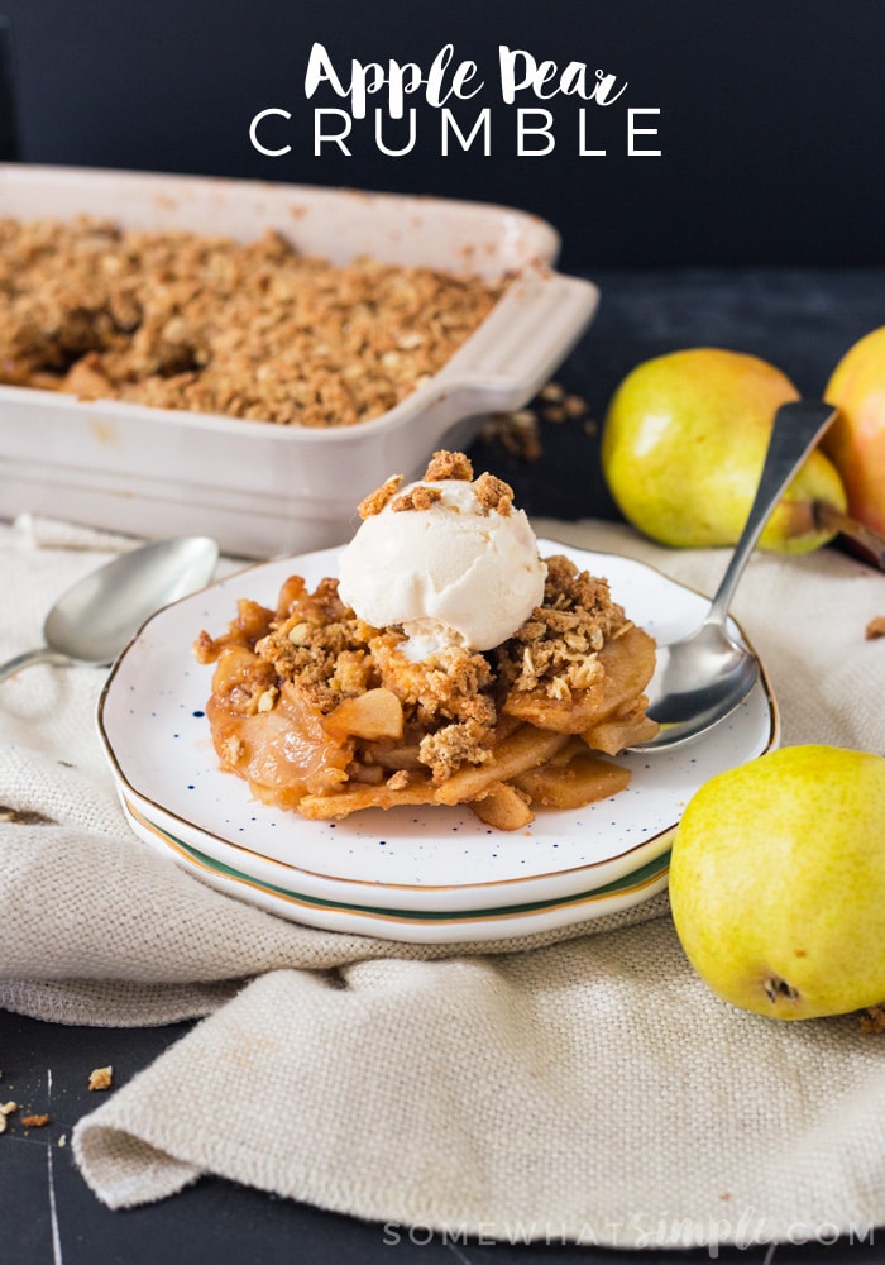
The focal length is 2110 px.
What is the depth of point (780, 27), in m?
0.975
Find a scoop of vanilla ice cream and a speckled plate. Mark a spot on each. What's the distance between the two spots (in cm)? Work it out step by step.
Scoop of vanilla ice cream: at (445, 571), depth ≈ 57.1 cm
Speckled plate: at (397, 844), depth ≈ 55.8 cm
Difference in the image plane ≈ 7.4 cm
Depth difference = 57.1 - 55.8 = 1.3 cm
Straight-line distance = √(difference in the image plane² + depth difference²) = √(7.4² + 1.3²) = 7.5 cm
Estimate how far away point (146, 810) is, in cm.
56.6
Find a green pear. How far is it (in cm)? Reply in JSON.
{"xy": [707, 453], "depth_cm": 74.0}
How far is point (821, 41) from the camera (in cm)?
98.0
